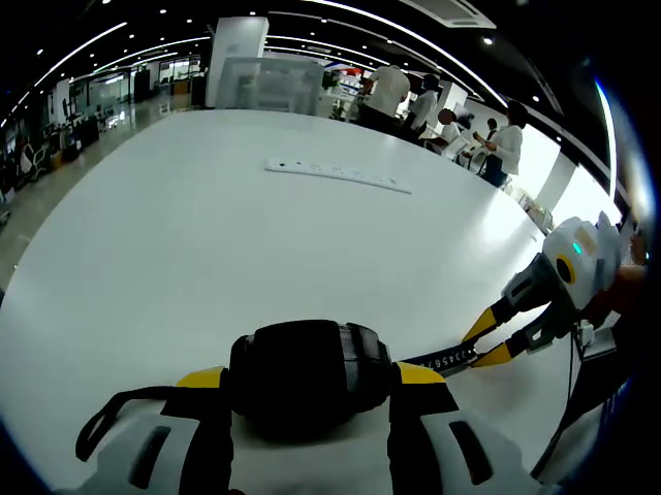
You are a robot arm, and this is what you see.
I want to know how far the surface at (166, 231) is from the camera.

roughly 19.9 cm

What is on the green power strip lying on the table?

The power strip is white, not green.

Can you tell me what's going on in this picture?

A gripper holds a rounded black object over a white table while another gripper on the right holds a numbered black strip next to it, with people and office space in the background.

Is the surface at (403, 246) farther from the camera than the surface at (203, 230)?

yes

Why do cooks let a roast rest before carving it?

So it keeps more of its juices.

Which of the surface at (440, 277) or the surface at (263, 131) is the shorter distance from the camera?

the surface at (440, 277)

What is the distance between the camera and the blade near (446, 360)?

roughly 15.9 cm

